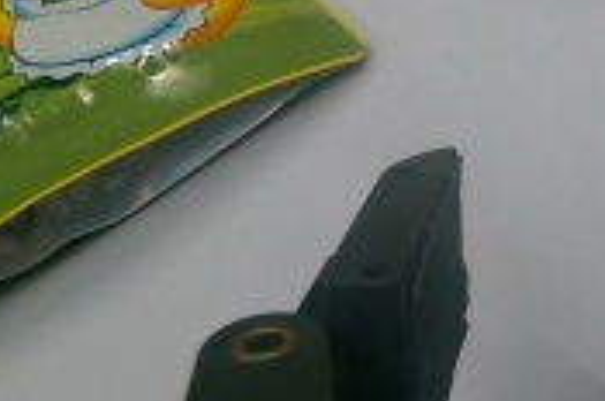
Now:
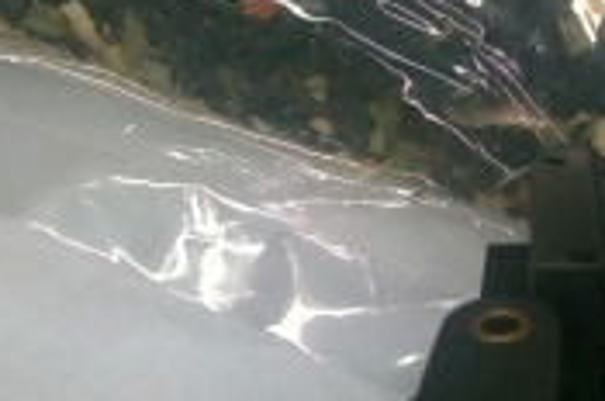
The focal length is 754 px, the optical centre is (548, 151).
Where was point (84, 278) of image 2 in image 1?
out of view
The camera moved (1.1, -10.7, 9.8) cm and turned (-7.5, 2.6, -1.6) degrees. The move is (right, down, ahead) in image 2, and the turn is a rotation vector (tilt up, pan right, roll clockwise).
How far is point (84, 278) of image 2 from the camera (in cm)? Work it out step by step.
Match in image 1: out of view, so can't triangulate
Depth ≈ 11.1 cm
